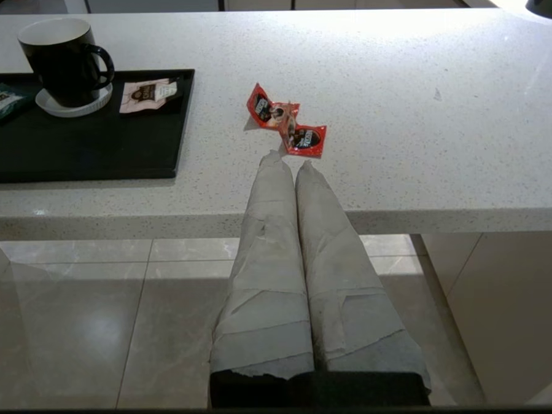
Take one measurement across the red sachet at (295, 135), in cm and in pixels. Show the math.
Actual size ≈ 5.6 cm
Edges: (279, 132), (324, 140)
Size in pixels = √((324 − 279)² + (140 − 132)²) = 46 px
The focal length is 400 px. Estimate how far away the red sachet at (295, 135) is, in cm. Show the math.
Distance = focal length × actual size / size in pixels = 400 × 5.6 / 46 = 48.7 cm
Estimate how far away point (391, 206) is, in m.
0.409
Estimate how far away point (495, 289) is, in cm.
104.2
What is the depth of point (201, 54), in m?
0.669
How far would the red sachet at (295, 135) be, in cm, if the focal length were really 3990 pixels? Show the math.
Distance = focal length × actual size / size in pixels = 3990 × 5.6 / 46 = 485.7 cm
